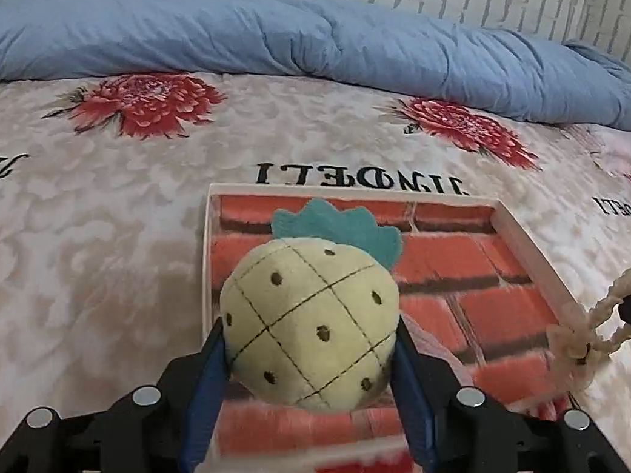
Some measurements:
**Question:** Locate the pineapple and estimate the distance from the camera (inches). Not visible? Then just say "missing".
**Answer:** (308, 315), 4 inches

